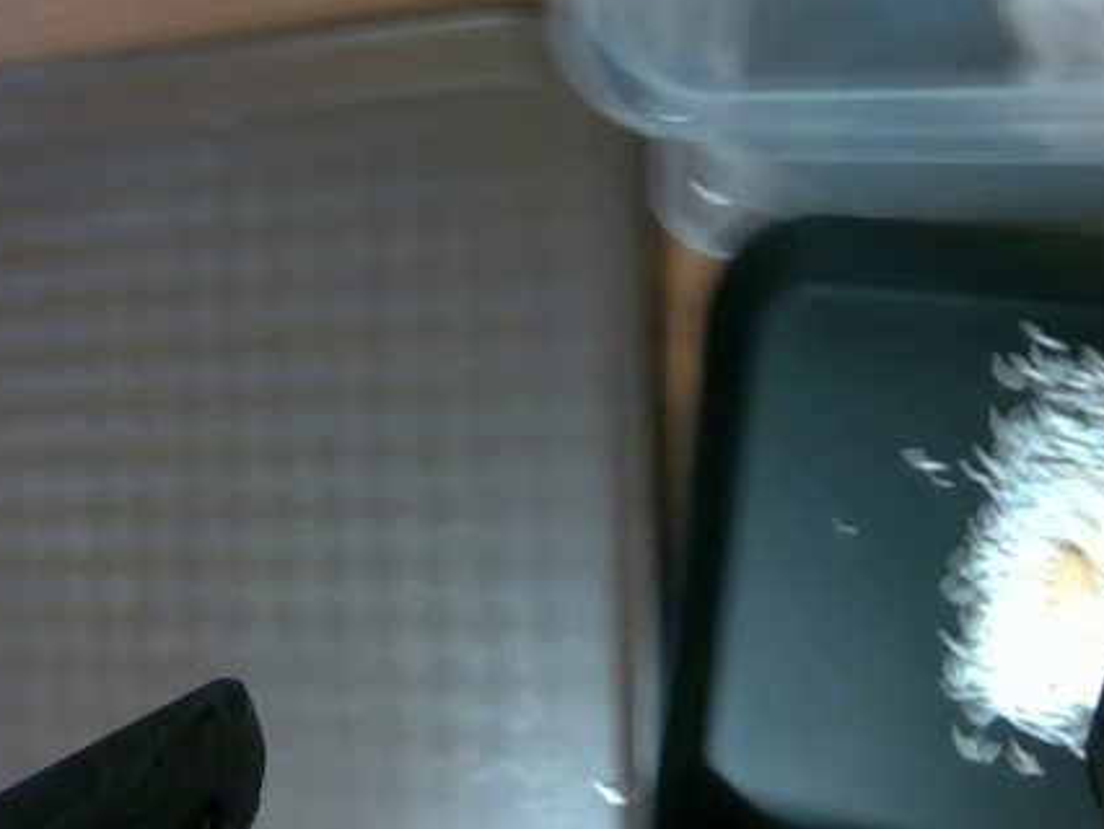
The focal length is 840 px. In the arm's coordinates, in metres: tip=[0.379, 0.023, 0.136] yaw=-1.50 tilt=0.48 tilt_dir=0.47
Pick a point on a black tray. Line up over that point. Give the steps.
Black tray: at (825, 809)
Spot straight below the gripper: (762, 571)
Gap right in the image ≈ 0.018 m
Gap up in the image ≈ -0.067 m
Image right, in the arm's axes = (cos(yaw), sin(yaw)) = (cos(-1.50), sin(-1.50)) = (0.071, -0.997)
Image up, in the arm's axes = (-sin(yaw), cos(yaw)) = (0.997, 0.071)
Move = gap right · image right + gap up · image up = 0.018 · (0.071, -0.997) + (-0.067) · (0.997, 0.071) = (-0.066, -0.023) m
Target = tip + move = (0.379, 0.023) + (-0.066, -0.023) = (0.313, 0.000) m
Length of the move = √((-0.066)² + (-0.023)²) = 0.070 m
Lined up already (within 0.02 m)? 0.070 ≥ 0.02, so no
